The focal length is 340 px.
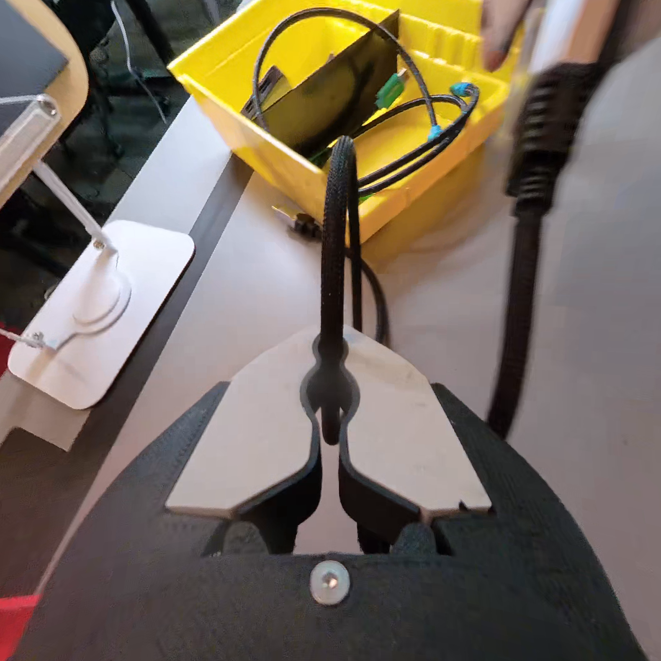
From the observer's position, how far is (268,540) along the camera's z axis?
0.07 m

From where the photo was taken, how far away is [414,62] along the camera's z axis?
384 millimetres

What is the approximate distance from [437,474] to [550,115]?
10.7 centimetres

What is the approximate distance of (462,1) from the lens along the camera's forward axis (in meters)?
0.31

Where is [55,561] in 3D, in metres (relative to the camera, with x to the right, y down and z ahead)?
(-0.238, 0.203, 0.279)

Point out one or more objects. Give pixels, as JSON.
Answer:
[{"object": "black braided HDMI cable", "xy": [332, 232]}, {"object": "yellow bin", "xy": [278, 159]}]

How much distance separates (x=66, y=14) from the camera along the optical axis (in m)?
1.65

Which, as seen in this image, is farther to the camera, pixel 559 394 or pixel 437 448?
pixel 559 394

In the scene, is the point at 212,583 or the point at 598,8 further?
the point at 598,8

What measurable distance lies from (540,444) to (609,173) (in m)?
0.26

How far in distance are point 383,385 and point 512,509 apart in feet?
0.14

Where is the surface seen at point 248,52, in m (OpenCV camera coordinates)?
(-0.096, -0.323, 0.424)

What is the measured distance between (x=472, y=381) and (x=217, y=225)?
13.20 inches

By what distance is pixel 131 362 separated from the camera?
1.169 ft

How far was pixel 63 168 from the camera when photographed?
2021 mm

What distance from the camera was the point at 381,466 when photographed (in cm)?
7.0

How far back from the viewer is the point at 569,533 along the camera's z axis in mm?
57

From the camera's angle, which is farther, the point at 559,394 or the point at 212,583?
the point at 559,394
